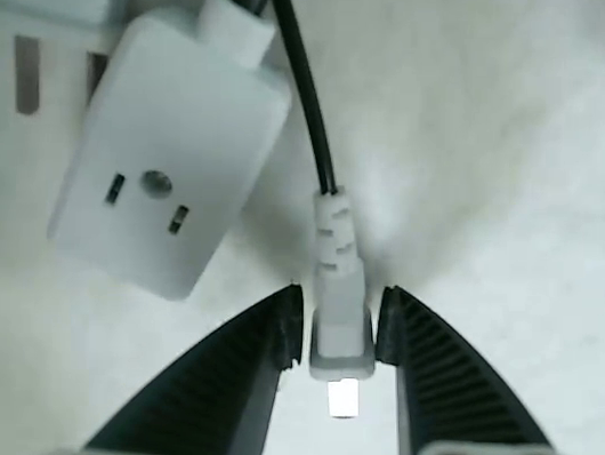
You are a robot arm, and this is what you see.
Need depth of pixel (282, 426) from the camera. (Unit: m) Its depth is about 0.145 m.
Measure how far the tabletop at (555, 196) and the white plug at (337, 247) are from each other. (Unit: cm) Roughly 4.7 cm in a straight line.
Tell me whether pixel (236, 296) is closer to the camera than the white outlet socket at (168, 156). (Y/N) N
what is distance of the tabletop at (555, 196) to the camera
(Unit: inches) 4.1 in, roughly.
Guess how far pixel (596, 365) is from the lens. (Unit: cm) Looks like 12.4 cm.
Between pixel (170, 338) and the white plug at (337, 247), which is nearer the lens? The white plug at (337, 247), I think.
